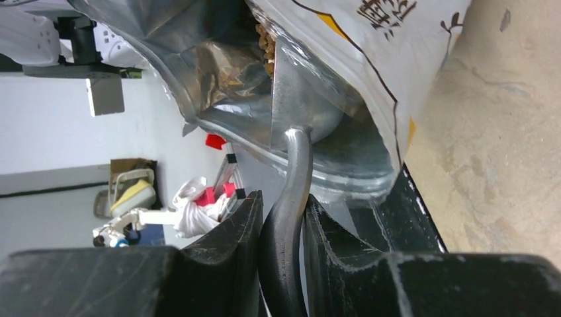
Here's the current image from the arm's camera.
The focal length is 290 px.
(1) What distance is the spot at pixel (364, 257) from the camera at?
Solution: Approximately 7.1 centimetres.
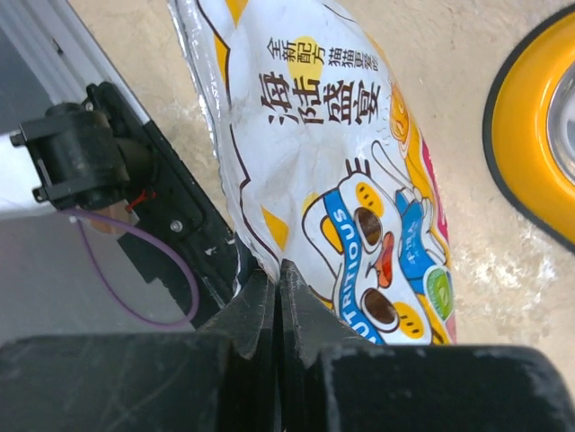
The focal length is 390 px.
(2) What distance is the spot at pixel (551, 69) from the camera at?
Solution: Approximately 31.8 centimetres.
